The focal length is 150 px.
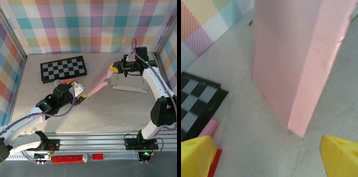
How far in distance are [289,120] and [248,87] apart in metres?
0.202

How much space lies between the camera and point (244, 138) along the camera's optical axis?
321 millimetres

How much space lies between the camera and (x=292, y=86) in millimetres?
199

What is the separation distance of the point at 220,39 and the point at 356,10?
47.9 cm

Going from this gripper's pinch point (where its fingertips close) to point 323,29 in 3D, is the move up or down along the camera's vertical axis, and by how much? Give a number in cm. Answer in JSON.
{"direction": "up", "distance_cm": 9.1}

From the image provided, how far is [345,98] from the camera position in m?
0.305

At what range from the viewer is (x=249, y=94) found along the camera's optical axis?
38.2 centimetres

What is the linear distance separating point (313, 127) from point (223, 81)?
0.949ft

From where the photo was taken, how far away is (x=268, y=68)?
256 millimetres

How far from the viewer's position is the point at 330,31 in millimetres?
133

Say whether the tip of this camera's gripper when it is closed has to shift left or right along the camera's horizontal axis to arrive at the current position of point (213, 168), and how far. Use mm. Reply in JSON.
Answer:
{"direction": "left", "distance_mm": 114}

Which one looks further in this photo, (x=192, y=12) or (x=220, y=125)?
(x=192, y=12)

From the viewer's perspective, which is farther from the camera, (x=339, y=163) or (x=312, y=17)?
(x=312, y=17)

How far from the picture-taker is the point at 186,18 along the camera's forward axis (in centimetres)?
47.3

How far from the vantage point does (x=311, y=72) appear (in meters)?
0.164

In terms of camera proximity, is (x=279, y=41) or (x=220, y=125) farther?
(x=220, y=125)

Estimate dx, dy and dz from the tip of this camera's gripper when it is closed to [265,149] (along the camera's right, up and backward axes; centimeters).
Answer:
(-0.5, -8.9, -20.2)

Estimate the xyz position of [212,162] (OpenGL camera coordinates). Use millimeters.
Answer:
(-117, -153, -293)

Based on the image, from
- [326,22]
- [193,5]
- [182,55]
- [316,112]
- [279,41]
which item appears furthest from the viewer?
[182,55]

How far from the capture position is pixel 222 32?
0.586 meters

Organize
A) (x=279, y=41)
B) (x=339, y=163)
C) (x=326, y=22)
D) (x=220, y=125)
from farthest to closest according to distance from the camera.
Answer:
(x=220, y=125), (x=279, y=41), (x=326, y=22), (x=339, y=163)

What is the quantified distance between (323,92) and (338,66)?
0.266 ft

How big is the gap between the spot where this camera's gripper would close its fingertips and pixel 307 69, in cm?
10.4

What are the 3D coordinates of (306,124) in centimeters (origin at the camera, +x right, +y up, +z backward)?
(5.0, -4.9, -19.9)

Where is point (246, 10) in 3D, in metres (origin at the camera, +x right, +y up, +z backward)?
(-0.099, 0.338, -0.626)

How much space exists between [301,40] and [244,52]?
34.8 cm

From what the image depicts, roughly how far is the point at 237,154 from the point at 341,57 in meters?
0.333
